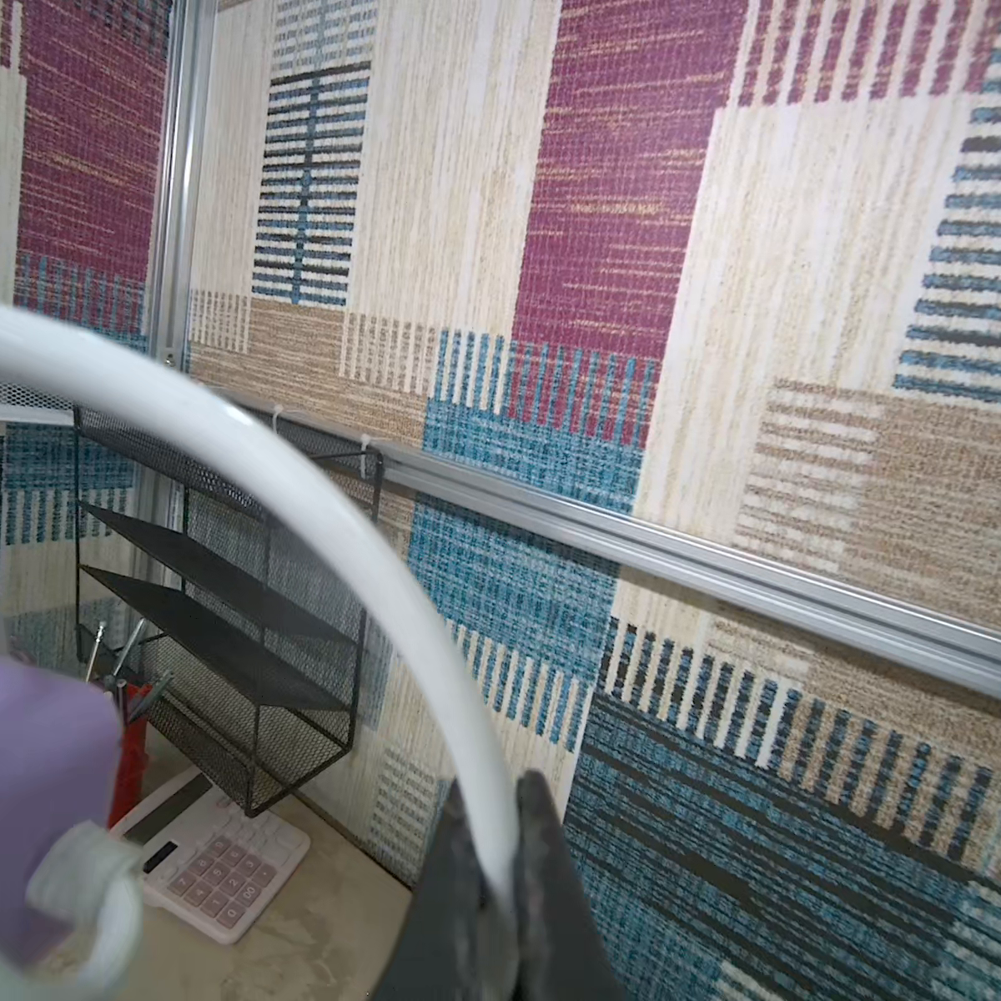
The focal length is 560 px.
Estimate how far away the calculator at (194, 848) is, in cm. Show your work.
Real size: about 15.0 cm
Edges: (131, 811), (273, 896)
Apparent size = sqrt((273 - 131)^2 + (896 - 811)^2) = 165 px
Distance = focal length * real size / apparent size = 560 * 15.0 / 165 = 50.9 cm
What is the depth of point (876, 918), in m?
0.368
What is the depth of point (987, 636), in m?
0.307
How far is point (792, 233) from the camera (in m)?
0.367
